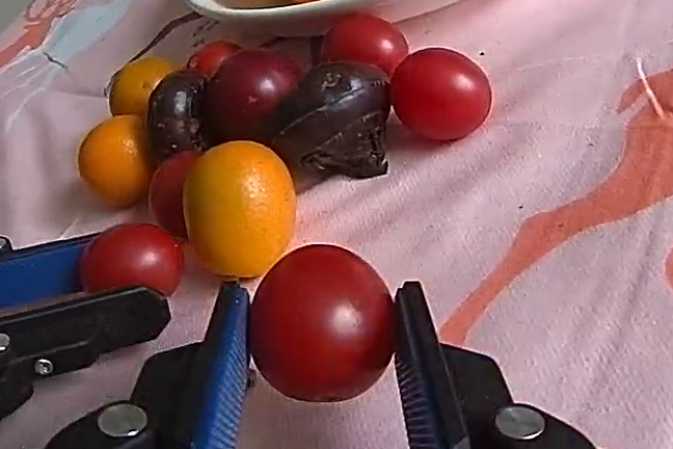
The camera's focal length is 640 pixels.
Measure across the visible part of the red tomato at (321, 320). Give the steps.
True span ≈ 3.0 cm
Edges: (321, 245), (321, 400)
Apparent span = 400 - 245 = 155 px
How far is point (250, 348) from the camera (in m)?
0.118
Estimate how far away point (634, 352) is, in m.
0.119
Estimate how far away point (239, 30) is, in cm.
32.6
